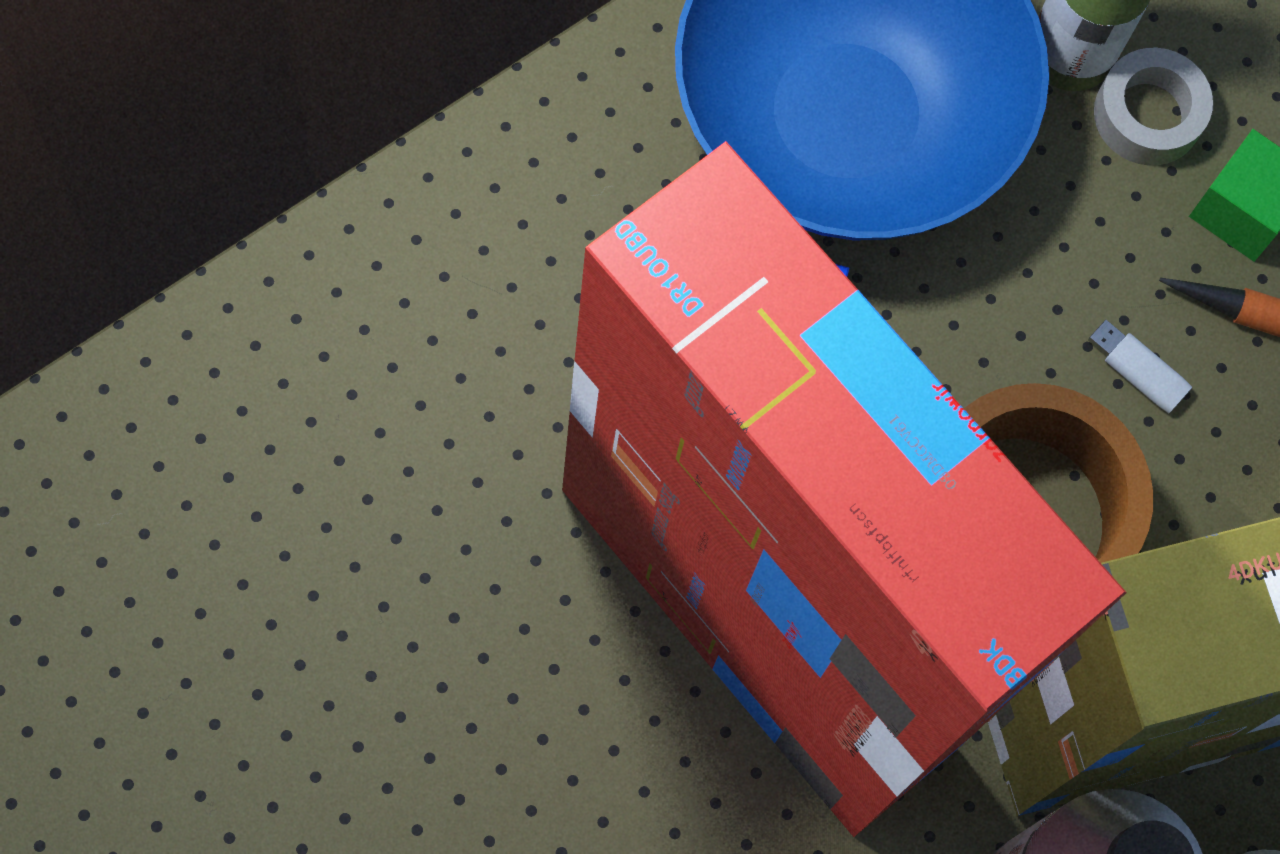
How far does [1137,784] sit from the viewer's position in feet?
3.555

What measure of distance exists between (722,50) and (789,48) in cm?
3.8

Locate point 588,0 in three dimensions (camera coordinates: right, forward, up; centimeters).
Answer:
(-3.5, 167.0, 28.6)

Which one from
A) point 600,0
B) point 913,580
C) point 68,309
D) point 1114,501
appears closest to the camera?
point 913,580

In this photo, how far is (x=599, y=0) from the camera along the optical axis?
1682 mm

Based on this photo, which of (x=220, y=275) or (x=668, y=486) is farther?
(x=220, y=275)

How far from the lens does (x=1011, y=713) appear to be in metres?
1.042

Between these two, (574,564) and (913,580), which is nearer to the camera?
(913,580)

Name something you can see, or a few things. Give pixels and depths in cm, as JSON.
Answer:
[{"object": "box", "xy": [808, 493], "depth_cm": 79.6}, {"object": "block", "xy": [1245, 198], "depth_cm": 112.6}]

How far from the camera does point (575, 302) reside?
3.718 ft

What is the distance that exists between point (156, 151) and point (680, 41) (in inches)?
17.38

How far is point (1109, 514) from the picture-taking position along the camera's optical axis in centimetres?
110.4

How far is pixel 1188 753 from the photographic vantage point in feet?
3.297

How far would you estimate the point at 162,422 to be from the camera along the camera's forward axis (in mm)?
1106

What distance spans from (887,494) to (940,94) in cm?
41.4

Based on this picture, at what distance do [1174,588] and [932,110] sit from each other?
35.5 centimetres

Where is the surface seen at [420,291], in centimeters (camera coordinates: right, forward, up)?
(-10.0, 113.1, 6.2)

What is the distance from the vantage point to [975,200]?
109.7cm
